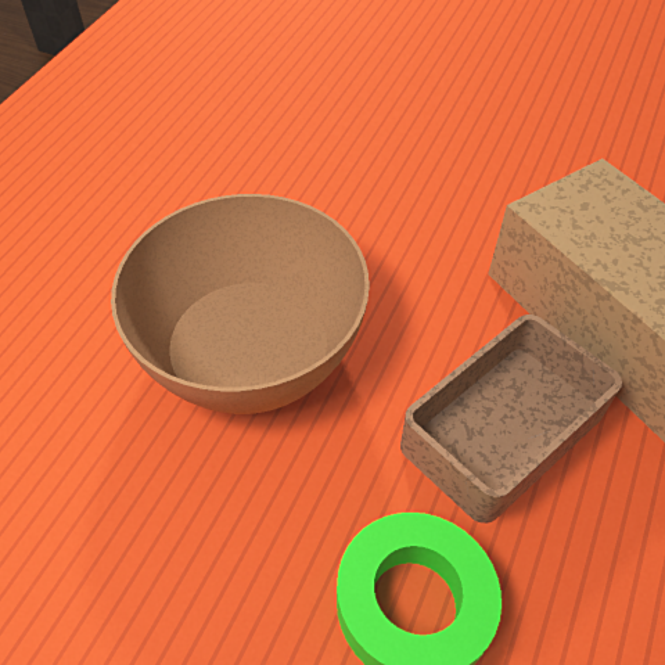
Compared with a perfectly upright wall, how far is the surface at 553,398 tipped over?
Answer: Around 90°.
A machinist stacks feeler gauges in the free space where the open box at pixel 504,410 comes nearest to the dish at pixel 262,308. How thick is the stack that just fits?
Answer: Around 3.4 centimetres.
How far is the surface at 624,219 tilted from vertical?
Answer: Around 90°.
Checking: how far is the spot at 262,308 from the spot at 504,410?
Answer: Around 12.6 centimetres.
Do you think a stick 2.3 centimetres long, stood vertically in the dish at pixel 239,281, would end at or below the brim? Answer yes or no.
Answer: Yes.
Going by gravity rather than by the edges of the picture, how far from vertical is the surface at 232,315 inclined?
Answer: Around 90°.
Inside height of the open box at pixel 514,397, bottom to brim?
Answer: Around 2.3 centimetres.
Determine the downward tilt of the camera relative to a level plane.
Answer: Around 53°.
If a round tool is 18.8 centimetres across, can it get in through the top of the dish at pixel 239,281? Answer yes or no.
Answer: No.
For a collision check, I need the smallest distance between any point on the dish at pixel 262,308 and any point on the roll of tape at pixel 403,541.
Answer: Around 6.0 centimetres.
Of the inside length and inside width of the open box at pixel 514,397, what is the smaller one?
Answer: Around 4.6 centimetres.
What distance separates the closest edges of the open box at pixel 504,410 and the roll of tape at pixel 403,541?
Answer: Around 1.5 centimetres.
